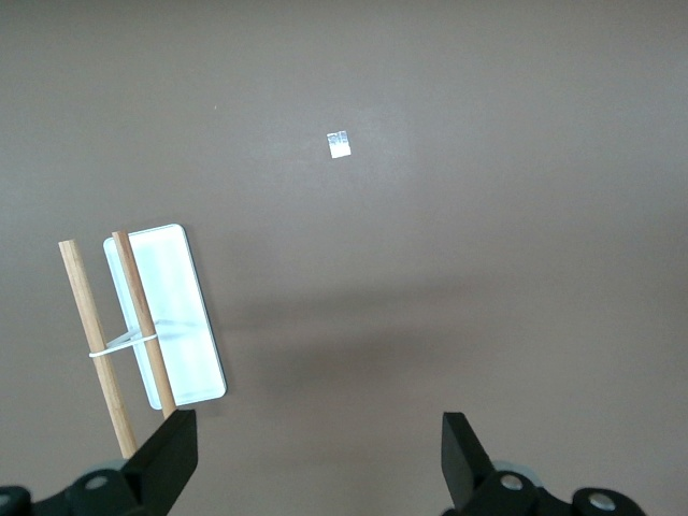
From the tips of the fingers, how far forward along the approach axis is the small pale scrap (inches)? Format: JSON Answer: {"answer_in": 14.8}
Up or down from the gripper's aim in the wrist cam: how far to the small pale scrap (inches)? Format: JSON Positive means up. Answer: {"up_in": 7.2}
